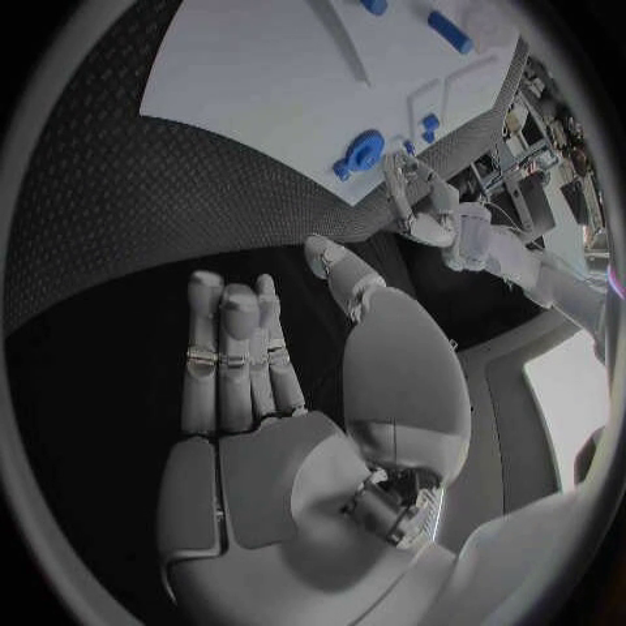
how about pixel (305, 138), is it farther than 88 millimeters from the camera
Yes.
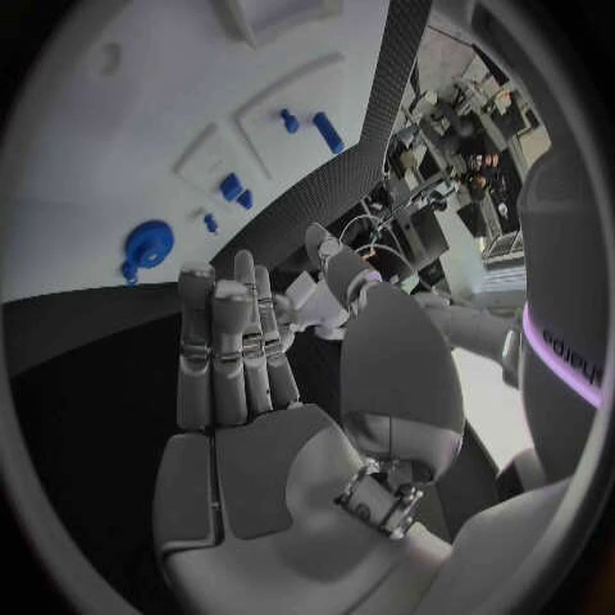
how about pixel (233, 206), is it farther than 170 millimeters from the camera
Yes.
